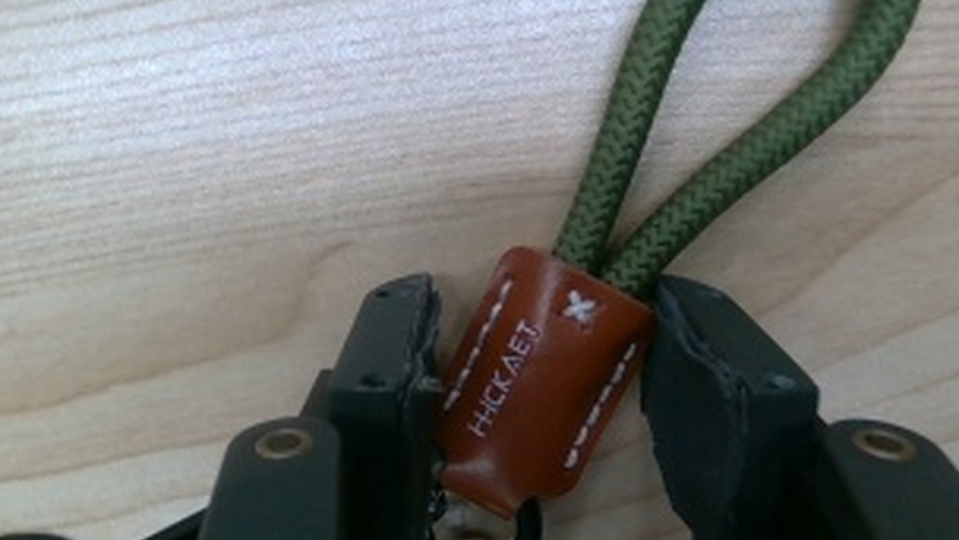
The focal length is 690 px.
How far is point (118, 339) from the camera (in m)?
0.111
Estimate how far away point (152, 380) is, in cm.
11.2
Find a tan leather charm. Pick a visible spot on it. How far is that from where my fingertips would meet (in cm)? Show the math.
Where the fingertips would meet: at (541, 345), depth ≈ 11.2 cm
Tan leather charm: at (541, 371), depth ≈ 9.1 cm
Forward = object depth - fingertip depth = 9.1 - 11.2 = -2.1 cm
Right of the fingertips ≈ -0.2 cm
Down from the fingertips ≈ 0.2 cm
Distance = sqrt(forward^2 + right^2 + down^2) = sqrt((-2.1)^2 + (-0.2)^2 + 0.2^2) = 2.1 cm
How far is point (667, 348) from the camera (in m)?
0.083
